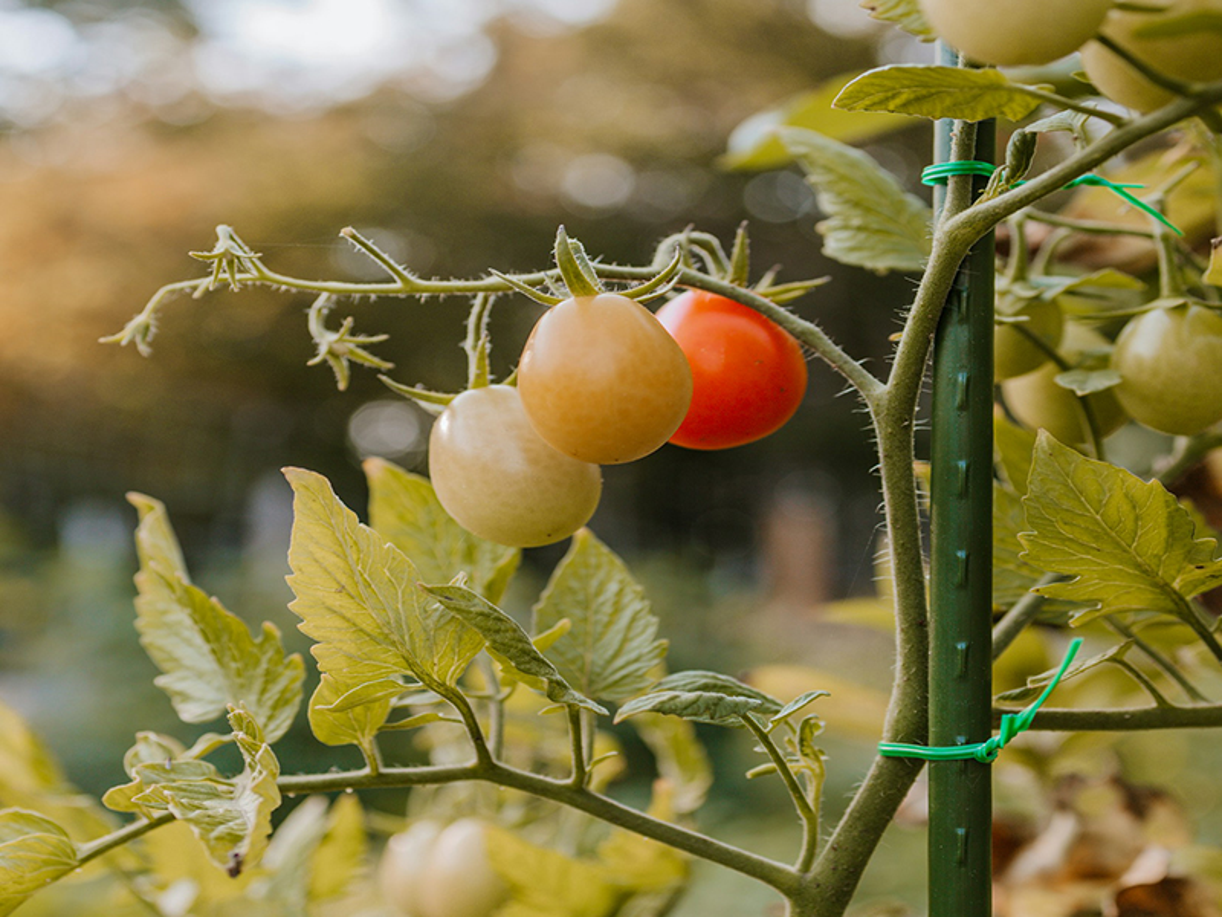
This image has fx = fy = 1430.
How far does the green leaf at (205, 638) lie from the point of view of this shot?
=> It's 29.0 centimetres away.
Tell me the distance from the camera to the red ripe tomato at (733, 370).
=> It's 26.8 centimetres away.
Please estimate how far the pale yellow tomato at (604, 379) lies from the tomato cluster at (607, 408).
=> I get 0.5 centimetres.
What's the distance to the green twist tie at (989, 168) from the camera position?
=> I'd estimate 24.6 centimetres.
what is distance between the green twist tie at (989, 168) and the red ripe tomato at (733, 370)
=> It's about 5.8 centimetres.
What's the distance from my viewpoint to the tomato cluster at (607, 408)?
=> 23.8 centimetres from the camera.
